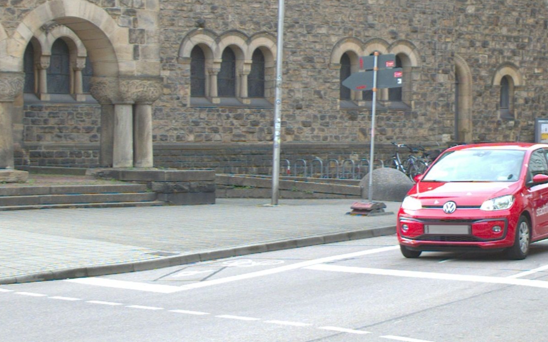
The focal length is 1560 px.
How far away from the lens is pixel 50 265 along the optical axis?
1843 centimetres

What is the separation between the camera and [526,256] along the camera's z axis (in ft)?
64.1

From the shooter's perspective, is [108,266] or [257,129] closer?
[108,266]

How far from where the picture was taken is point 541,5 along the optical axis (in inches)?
2007

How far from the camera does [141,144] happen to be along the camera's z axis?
3126cm

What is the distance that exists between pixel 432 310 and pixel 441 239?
218 inches

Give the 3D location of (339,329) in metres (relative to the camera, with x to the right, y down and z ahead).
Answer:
(0.53, 1.28, 12.58)

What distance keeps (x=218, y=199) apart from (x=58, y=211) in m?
4.10

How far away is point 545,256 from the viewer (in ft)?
66.9

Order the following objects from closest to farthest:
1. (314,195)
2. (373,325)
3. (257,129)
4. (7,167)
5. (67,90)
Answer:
(373,325) → (7,167) → (314,195) → (67,90) → (257,129)

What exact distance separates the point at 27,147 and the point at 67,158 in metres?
2.84

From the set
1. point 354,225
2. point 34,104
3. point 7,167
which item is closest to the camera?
point 354,225

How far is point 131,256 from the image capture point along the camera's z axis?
19.6m

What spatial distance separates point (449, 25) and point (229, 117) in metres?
8.74

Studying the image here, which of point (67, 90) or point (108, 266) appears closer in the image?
point (108, 266)

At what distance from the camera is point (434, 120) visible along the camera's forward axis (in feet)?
153

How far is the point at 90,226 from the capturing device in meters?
24.4

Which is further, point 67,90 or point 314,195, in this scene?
point 67,90

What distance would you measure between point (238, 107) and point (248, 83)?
97 centimetres

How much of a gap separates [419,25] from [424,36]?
353 mm

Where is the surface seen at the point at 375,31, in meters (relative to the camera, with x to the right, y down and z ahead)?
(2.94, -4.00, 44.88)

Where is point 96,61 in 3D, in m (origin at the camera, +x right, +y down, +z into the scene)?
(-4.44, -2.73, 38.99)

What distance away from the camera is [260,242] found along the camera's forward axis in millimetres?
22135
